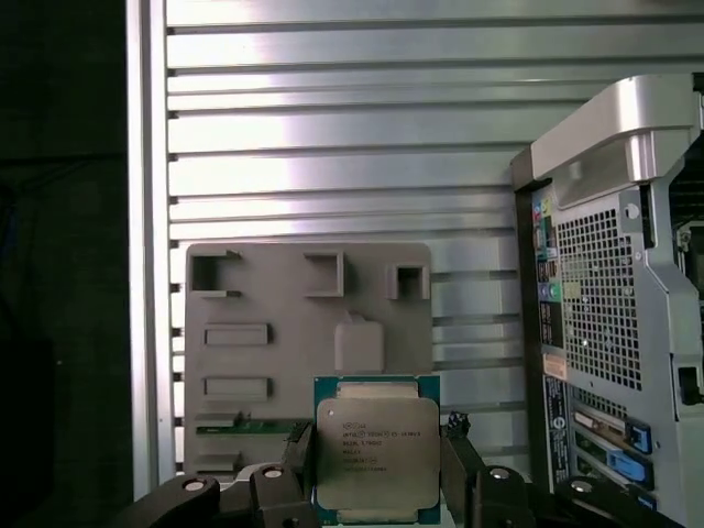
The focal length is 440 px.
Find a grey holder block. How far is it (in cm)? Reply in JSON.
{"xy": [308, 318], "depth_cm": 38.6}
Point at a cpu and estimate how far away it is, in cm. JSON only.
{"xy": [377, 450], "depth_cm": 15.0}
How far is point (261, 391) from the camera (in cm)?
37.0
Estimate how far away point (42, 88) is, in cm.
124.6
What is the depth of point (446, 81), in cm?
40.4
